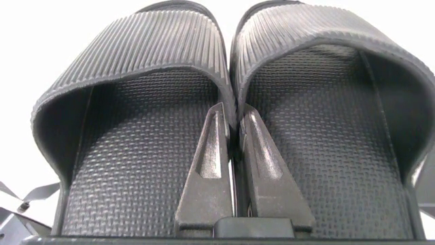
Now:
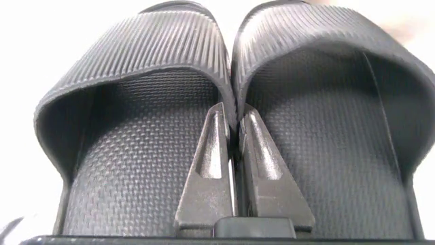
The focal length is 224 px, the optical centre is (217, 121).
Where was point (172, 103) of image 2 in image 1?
moved
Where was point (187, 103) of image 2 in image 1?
moved
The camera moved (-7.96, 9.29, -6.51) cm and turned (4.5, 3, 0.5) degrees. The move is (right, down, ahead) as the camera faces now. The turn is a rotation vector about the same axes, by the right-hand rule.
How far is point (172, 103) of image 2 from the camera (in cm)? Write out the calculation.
In image 1: it moved, so can't triangulate
Depth ≈ 13.0 cm
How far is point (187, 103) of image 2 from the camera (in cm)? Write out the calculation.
In image 1: it moved, so can't triangulate
Depth ≈ 13.1 cm
